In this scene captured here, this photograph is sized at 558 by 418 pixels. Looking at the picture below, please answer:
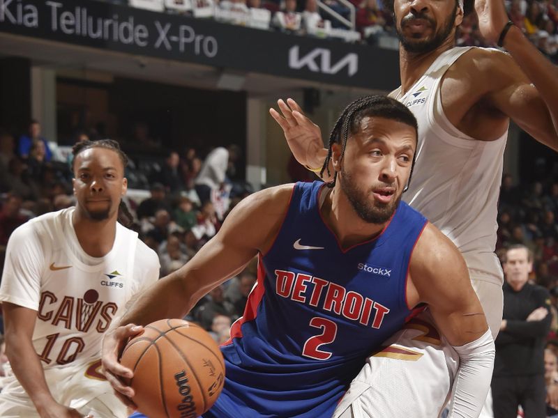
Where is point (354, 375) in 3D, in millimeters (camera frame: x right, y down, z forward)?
(251, 552, 2838)

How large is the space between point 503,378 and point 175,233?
473 cm

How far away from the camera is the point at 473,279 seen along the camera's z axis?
2916 millimetres

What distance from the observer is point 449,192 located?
2959 millimetres

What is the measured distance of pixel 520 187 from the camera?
17.4 m

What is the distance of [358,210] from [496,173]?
0.66 metres

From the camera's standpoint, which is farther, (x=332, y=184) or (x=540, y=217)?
(x=540, y=217)

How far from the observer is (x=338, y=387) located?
2.80 m

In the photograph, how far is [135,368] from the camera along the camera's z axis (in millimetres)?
2582

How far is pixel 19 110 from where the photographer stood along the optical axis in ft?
46.2

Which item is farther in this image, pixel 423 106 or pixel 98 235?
pixel 98 235

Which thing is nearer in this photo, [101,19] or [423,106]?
[423,106]

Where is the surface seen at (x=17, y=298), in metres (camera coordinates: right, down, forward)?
(-1.20, 0.41, 3.92)

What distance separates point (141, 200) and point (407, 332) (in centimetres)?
940

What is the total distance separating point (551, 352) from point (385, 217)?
240 inches

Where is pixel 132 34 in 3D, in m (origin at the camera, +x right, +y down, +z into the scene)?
(-2.10, -2.51, 12.26)

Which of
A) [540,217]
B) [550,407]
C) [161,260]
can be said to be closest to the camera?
[550,407]

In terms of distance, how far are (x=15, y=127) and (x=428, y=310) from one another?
11.3 metres

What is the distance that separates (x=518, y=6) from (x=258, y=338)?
50.5ft

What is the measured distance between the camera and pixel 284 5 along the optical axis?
560 inches

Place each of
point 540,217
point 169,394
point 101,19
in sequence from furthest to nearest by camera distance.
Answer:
point 540,217, point 101,19, point 169,394

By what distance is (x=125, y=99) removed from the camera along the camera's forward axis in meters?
16.3

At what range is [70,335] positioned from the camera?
4117mm
